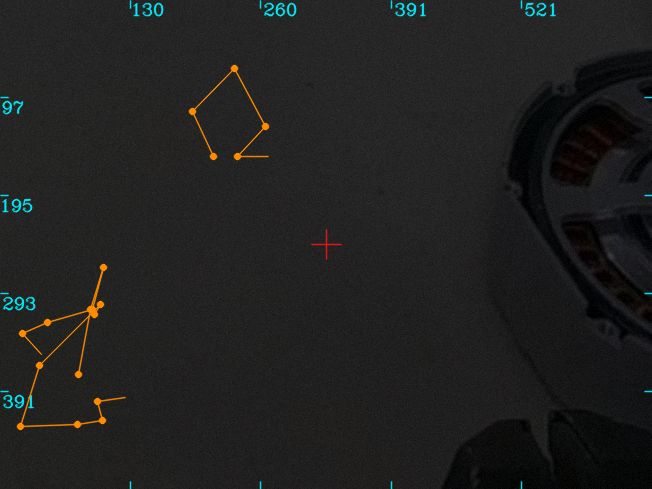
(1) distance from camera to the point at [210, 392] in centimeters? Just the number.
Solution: 14.6
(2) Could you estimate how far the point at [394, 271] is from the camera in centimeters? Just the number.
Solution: 16.6
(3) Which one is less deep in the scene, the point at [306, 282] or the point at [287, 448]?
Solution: point at [287, 448]
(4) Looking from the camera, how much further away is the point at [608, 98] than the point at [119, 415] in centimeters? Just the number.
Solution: 3.0
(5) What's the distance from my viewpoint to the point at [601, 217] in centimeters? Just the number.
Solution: 15.5
